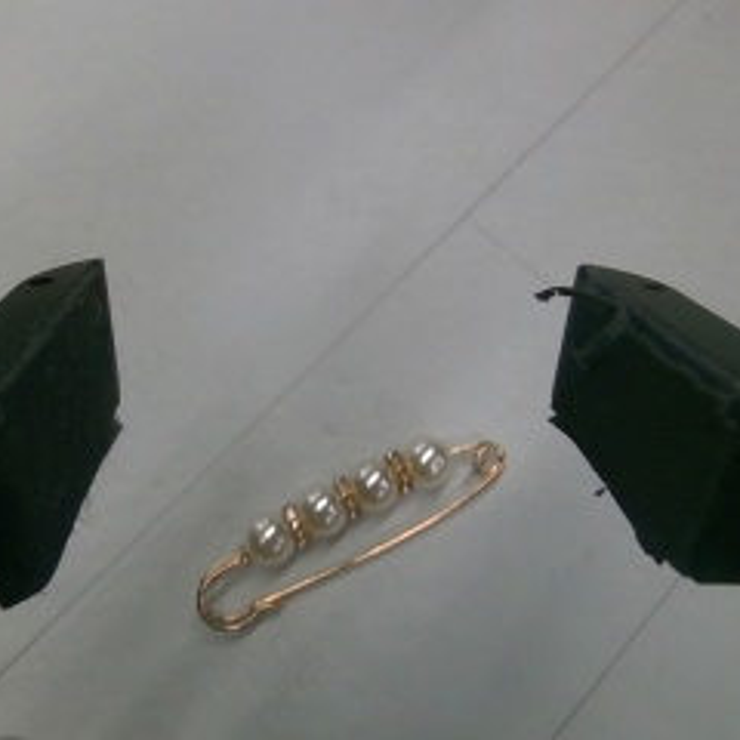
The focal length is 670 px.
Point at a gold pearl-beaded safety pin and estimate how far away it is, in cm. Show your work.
Pixel: (312, 519)
Opposite edges: (197, 603), (493, 444)
Size in pixels = sqrt((493 - 197)**2 + (603 - 444)**2) = 336 px
Real size ~ 7.6 cm
Depth = focal length * real size / size in pixels = 670 * 7.6 / 336 = 15.2 cm
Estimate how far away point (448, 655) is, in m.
0.14
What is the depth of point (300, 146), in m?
0.18
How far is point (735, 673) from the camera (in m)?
0.14
